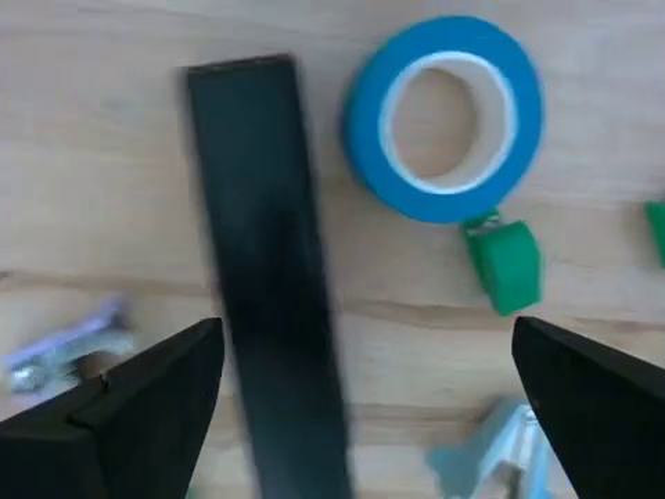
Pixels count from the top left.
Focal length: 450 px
[request] The spot at pixel (546, 69) — depth?
[A] 550 mm
[B] 364 mm
[C] 159 mm
[D] 240 mm
[reply] C
[request] what depth is the spot at pixel (510, 56) at
[A] 402 mm
[B] 135 mm
[C] 233 mm
[D] 78 mm
[reply] B
[request] In terms of distance to the camera, which is greater: the spot at pixel (513, 151) or the spot at pixel (226, 133)?
[A] the spot at pixel (226, 133)
[B] the spot at pixel (513, 151)
[reply] B
[request] Out of the spot at pixel (624, 255) and the long black stapler at (265, 264), which is closer in?
[A] the spot at pixel (624, 255)
[B] the long black stapler at (265, 264)
[reply] B
[request] Distance of the long black stapler at (265, 264) relative to the spot at pixel (226, 133)?
[A] 37 mm
[B] 17 mm
[reply] A
[request] How distant is the spot at pixel (510, 56) from the spot at pixel (254, 130)?
[A] 81 mm
[B] 57 mm
[C] 160 mm
[D] 114 mm
[reply] A
